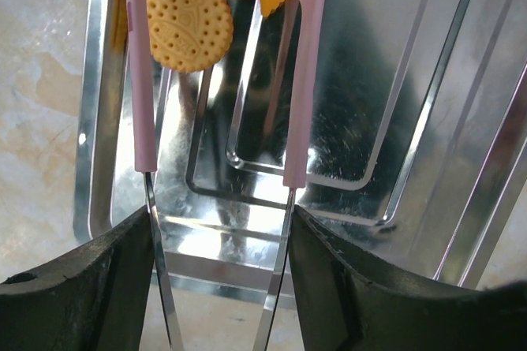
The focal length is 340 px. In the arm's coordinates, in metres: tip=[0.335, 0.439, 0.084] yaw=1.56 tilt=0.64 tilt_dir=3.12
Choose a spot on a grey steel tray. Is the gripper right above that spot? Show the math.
Grey steel tray: at (441, 87)
Going straight down, the gripper lands at: (223, 174)
Gap right in the image ~ 0.124 m
Gap up in the image ~ 0.053 m
Image right, in the arm's axes = (cos(yaw), sin(yaw)) = (cos(1.56), sin(1.56)) = (0.011, 1.000)
Image up, in the arm's axes = (-sin(yaw), cos(yaw)) = (-1.000, 0.011)
Move = gap right * image right + gap up * image up = 0.124 * (0.011, 1.000) + 0.053 * (-1.000, 0.011) = (-0.052, 0.125) m
Goal = tip + move = (0.335, 0.439) + (-0.052, 0.125) = (0.283, 0.564) m
Distance to move = sqrt((-0.052)**2 + 0.125**2) = 0.135 m
Lined up (within 0.02 m)? 0.135 >= 0.02, so no
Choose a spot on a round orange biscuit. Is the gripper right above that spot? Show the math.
Round orange biscuit: at (190, 20)
Going straight down, the gripper lands at: (223, 174)
Gap right in the image ~ -0.017 m
Gap up in the image ~ 0.086 m
Image right, in the arm's axes = (cos(yaw), sin(yaw)) = (cos(1.56), sin(1.56)) = (0.011, 1.000)
Image up, in the arm's axes = (-sin(yaw), cos(yaw)) = (-1.000, 0.011)
Move = gap right * image right + gap up * image up = -0.017 * (0.011, 1.000) + 0.086 * (-1.000, 0.011) = (-0.086, -0.016) m
Goal = tip + move = (0.335, 0.439) + (-0.086, -0.016) = (0.249, 0.423) m
Distance to move = sqrt((-0.086)**2 + (-0.016)**2) = 0.087 m
Lined up (within 0.02 m)? 0.087 >= 0.02, so no
